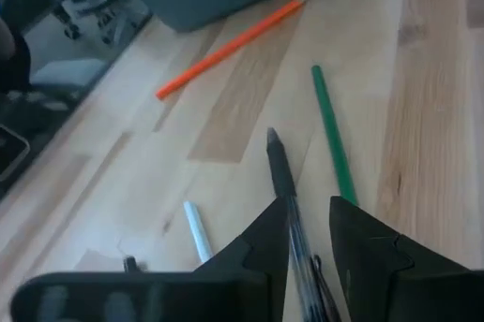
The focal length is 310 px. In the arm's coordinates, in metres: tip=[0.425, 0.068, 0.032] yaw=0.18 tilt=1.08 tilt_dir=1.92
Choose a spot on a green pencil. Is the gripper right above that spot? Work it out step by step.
Green pencil: at (334, 140)
Going straight down, the gripper lands at: (332, 254)
Gap right in the picture ≈ 0.009 m
Gap up in the picture ≈ 0.066 m
Picture right, in the arm's axes = (cos(yaw), sin(yaw)) = (cos(0.18), sin(0.18)) = (0.984, 0.179)
Picture up, in the arm's axes = (-sin(yaw), cos(yaw)) = (-0.179, 0.984)
Move = gap right · picture right + gap up · picture up = 0.009 · (0.984, 0.179) + 0.066 · (-0.179, 0.984) = (-0.003, 0.067) m
New position = tip + move = (0.425, 0.068) + (-0.003, 0.067) = (0.422, 0.135) m
Distance to move = √((-0.003)² + 0.067²) = 0.067 m
Lined up (within 0.02 m)? 0.067 ≥ 0.02, so no
